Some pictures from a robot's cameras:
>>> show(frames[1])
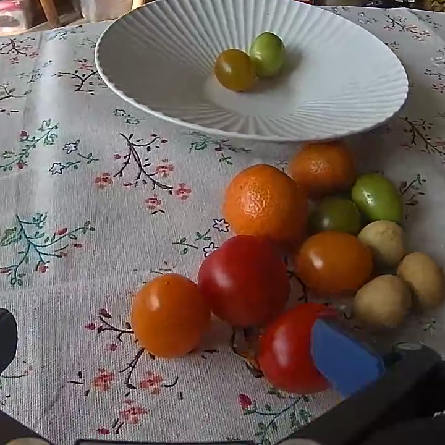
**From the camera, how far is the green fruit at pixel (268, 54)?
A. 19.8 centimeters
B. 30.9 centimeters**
B.

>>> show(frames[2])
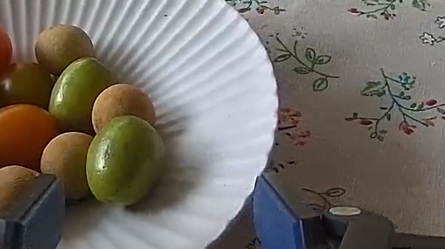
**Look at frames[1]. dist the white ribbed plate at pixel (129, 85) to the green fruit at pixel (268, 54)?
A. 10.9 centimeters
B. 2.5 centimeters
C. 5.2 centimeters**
A.

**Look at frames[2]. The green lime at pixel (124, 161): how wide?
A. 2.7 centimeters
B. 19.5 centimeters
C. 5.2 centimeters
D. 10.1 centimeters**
A.

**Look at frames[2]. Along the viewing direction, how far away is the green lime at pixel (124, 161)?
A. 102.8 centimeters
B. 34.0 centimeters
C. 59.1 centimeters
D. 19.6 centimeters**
D.

